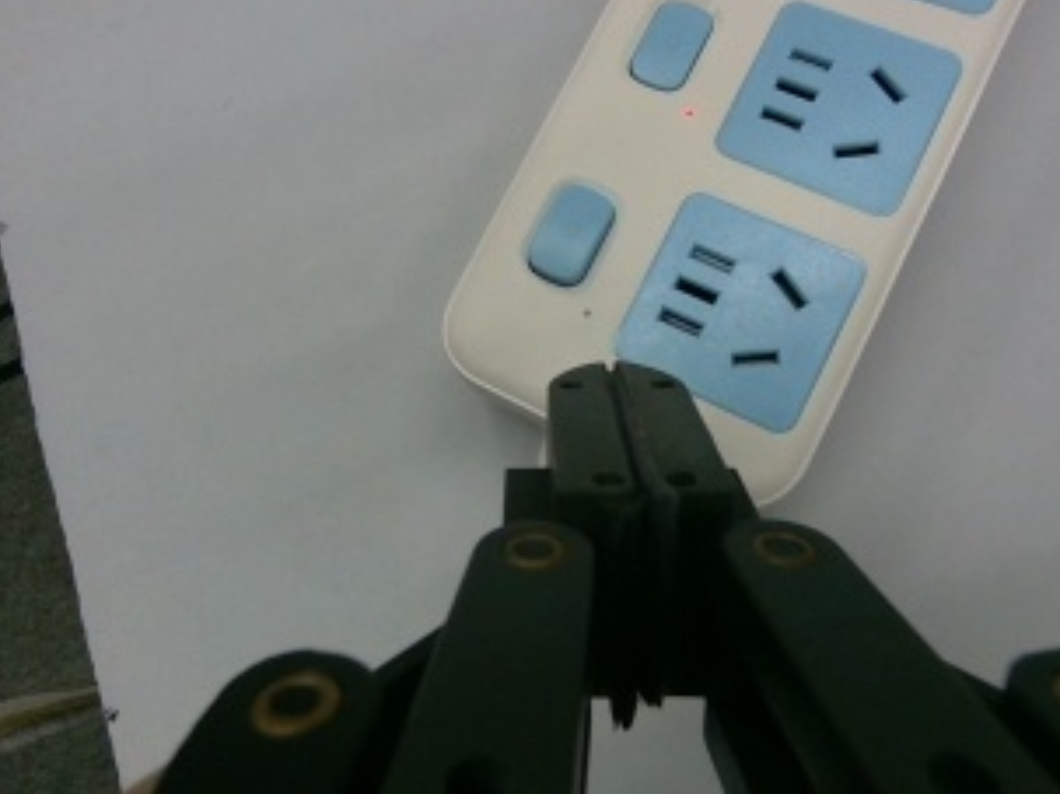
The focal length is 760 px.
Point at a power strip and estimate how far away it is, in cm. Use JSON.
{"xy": [718, 180], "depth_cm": 13.7}
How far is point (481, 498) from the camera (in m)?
0.163
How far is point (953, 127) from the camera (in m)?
0.133
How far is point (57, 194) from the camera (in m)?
0.196
